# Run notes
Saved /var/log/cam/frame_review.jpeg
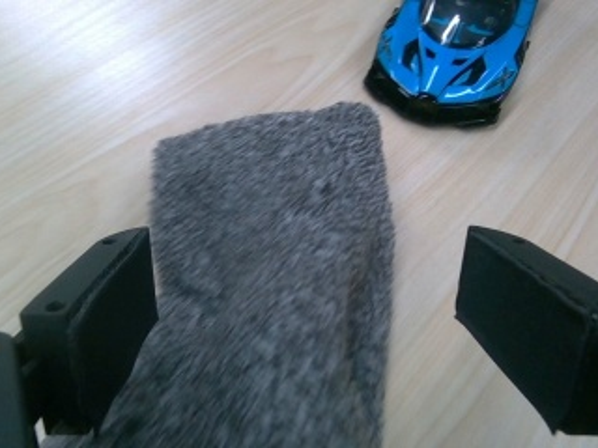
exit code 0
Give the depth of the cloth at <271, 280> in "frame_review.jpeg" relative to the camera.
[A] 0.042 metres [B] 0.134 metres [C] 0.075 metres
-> B
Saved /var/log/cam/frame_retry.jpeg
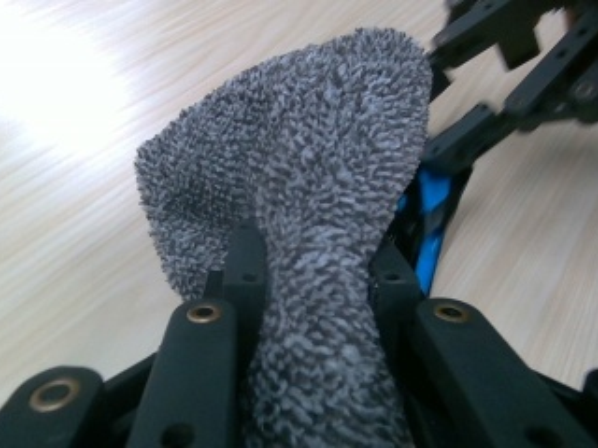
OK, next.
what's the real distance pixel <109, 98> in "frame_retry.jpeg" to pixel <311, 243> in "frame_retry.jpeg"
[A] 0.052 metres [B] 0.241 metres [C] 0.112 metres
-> B
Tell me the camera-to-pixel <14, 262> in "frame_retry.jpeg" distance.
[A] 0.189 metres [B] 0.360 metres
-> A
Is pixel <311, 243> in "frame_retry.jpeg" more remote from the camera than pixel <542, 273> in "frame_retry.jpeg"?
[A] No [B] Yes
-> A
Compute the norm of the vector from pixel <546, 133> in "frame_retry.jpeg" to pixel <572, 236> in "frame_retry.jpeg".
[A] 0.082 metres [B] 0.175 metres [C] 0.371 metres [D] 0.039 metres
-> A
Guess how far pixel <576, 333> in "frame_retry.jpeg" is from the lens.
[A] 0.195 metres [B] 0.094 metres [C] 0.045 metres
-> A
